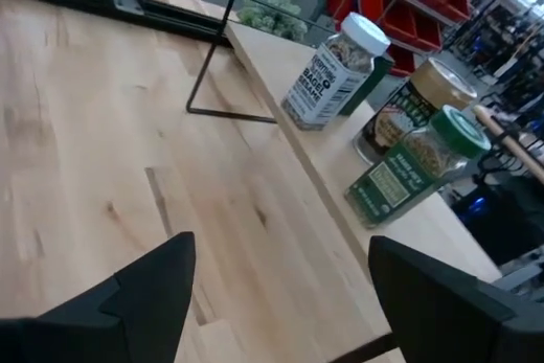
Prompt: If the green-lidded jar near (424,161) were slid to the lid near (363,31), which way would it move in the image, down or up?
Response: up

Prompt: Which lateral direction should the end effector move to line up with the lid?
Response: right

Prompt: Is the green-lidded jar over to the right of my hand?
Response: yes

